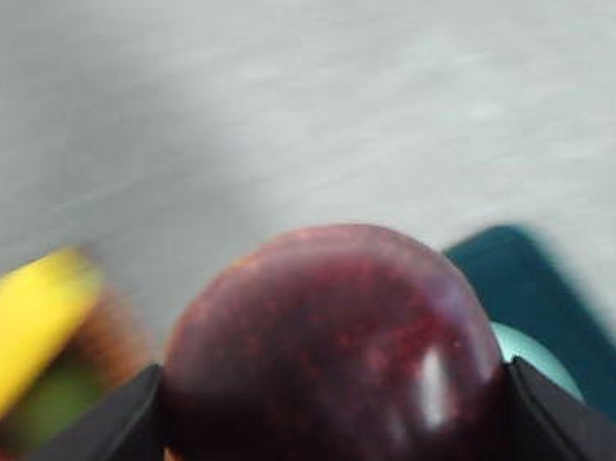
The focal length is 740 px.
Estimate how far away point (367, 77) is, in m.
0.579
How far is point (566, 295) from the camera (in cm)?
51.0
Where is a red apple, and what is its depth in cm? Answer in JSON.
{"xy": [333, 386], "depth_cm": 9.5}
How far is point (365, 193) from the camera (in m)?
0.532
